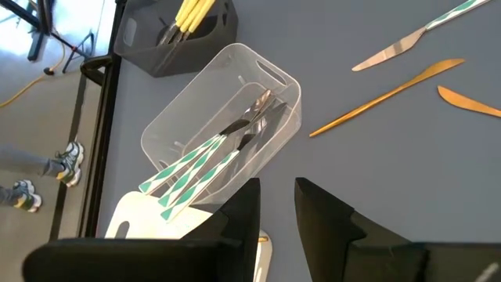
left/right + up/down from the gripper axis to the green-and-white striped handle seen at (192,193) 7.8 centimeters to the left and 9.3 centimeters down
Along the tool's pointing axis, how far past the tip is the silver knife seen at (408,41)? 28.3 centimeters
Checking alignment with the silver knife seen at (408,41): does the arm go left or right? Right
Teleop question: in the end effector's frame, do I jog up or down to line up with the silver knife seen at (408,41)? Up
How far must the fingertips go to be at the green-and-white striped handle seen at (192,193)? 19.4 centimeters
